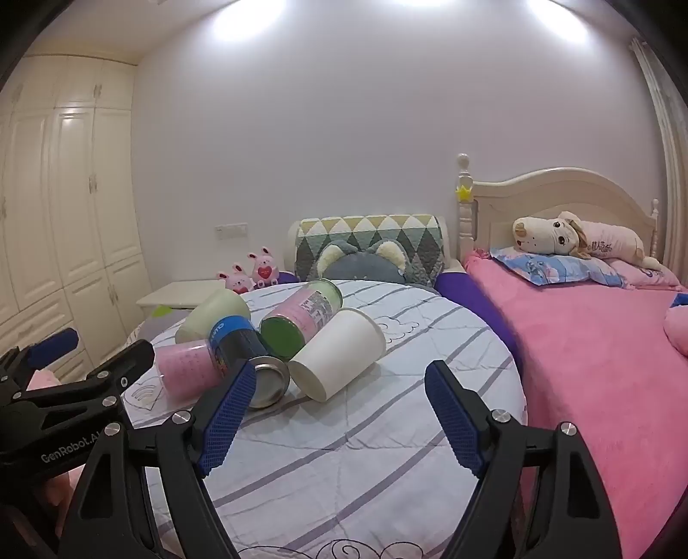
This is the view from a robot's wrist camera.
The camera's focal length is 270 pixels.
**Give me the depth of the round striped cushion at (344, 452). Measure in cm. A rough figure will do. Tell me briefly.**
19 centimeters.

**Work out how far the white paper cup at (338, 353) is from the camera's viewpoint. Measure in cm. A rough figure will do. Tell me briefly.**
25 centimeters.

**Relative to the camera, is the surface at (491, 423) farther off than the surface at (270, 180)? (yes/no)**
No

**What's the depth of the surface at (394, 103) in this frame (cm)? A rough figure will do. Tell me briefly.**
Around 102 centimeters.

**what is the distance from camera to the surface at (192, 159) minus the distance to the surface at (227, 431)
Measure in cm. A rough figure will do. Answer in a sentence.**
The surface at (192, 159) is farther by 125 centimeters.

**How far is the surface at (539, 349) from me, looking through this camera (cm)? A rough figure will do. Tell me briefly.**
Maybe 50 centimeters.

**How far is the round striped cushion at (344, 452) to the white paper cup at (338, 353) (cm)? A rough figure will do. Tell me briefly.**
Roughly 9 centimeters in a straight line.

**How long would a straight line from the surface at (382, 85) to the surface at (539, 349) be (cm)? A rough figure will do. Answer in a sentence.**
I'd say 129 centimeters.

